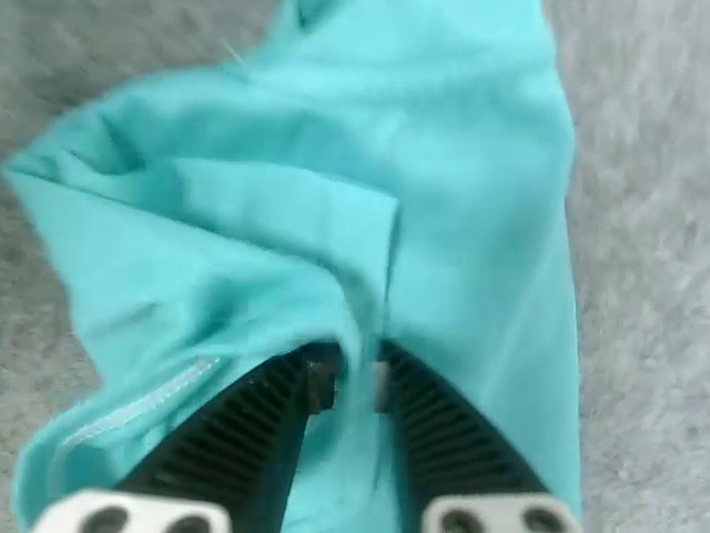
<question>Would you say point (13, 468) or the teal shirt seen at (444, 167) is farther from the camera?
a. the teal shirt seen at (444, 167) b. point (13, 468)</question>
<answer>b. point (13, 468)</answer>
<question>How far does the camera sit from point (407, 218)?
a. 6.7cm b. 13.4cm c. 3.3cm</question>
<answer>b. 13.4cm</answer>
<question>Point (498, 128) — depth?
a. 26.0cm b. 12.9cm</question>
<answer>b. 12.9cm</answer>
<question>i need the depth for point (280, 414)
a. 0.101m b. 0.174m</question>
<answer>a. 0.101m</answer>
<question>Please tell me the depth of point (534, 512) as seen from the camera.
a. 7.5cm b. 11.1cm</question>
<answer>a. 7.5cm</answer>
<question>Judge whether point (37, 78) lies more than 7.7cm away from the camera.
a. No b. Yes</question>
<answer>b. Yes</answer>
